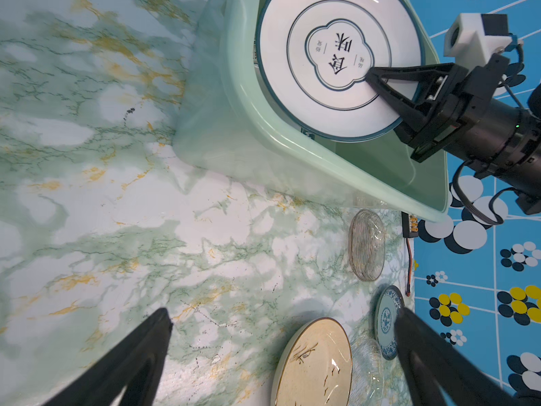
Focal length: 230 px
Let me know the depth of pixel <416, 175>. Reply in plain English. About 34.4 cm.
Say how far pixel <262, 382> is from pixel <34, 49>. Reply in plain English. Roughly 43.3 cm in a straight line.
Depth of pixel <62, 336> from the viewer? Reply in plain English. Looks like 21.4 cm.
closer to camera: pixel <262, 382> or pixel <34, 49>? Reply in plain English. Closer: pixel <34, 49>
